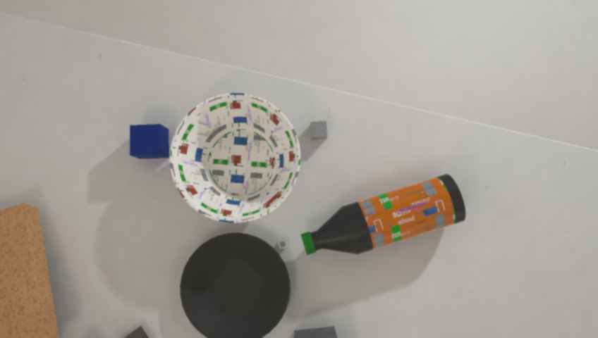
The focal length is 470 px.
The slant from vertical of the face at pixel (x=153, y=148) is 90°.
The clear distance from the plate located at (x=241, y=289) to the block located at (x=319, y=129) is 16.0cm.
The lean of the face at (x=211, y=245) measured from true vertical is 58°.
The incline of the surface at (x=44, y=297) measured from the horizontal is 90°.
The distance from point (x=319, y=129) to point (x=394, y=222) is 16.9cm.
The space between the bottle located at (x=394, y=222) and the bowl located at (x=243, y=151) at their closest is 5.7cm.
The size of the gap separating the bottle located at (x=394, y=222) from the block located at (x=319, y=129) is 10.1cm.
